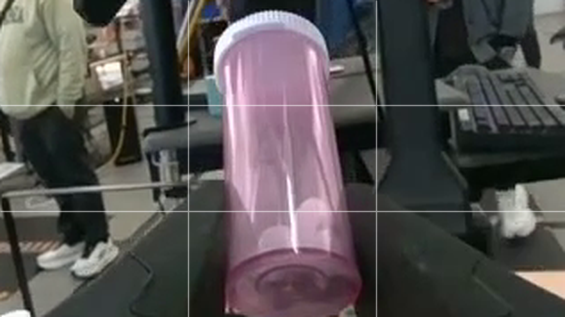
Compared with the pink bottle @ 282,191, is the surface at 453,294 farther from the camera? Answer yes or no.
No.

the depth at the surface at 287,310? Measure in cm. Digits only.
9.9

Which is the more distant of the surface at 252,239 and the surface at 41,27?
surface at 41,27

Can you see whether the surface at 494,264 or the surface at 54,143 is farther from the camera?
surface at 54,143

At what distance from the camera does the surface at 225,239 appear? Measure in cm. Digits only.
9.4

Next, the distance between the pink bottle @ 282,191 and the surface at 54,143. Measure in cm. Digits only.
270.0

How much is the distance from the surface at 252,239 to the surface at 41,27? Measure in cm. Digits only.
260.7

